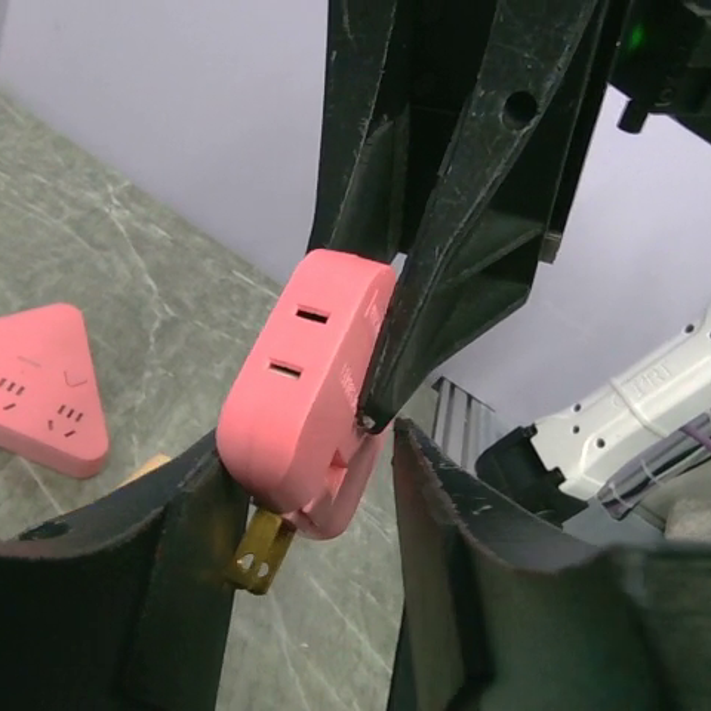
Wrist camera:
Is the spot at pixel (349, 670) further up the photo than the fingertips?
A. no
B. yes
A
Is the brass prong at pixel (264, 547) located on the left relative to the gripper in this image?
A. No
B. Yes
B
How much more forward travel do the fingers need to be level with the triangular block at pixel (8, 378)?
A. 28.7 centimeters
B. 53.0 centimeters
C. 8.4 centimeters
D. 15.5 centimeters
D
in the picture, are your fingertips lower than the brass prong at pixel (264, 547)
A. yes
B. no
B
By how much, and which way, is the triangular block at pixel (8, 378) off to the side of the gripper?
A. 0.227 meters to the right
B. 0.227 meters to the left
B
